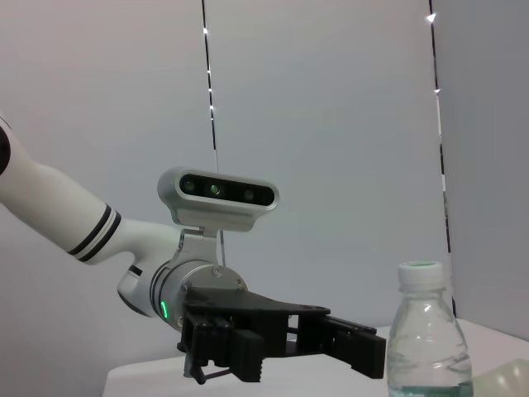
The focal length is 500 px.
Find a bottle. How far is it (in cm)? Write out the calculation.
Pixel: (422, 339)
Edge pixels: (390, 329), (461, 329)
Apparent span = 461 − 390 = 71 px
True span ≈ 5.0 cm
Depth = focal length × true span / apparent span = 500 × 5.0 / 71 = 35.2 cm
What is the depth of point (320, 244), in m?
0.872
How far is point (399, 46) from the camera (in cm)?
90.3
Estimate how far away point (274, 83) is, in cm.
86.4
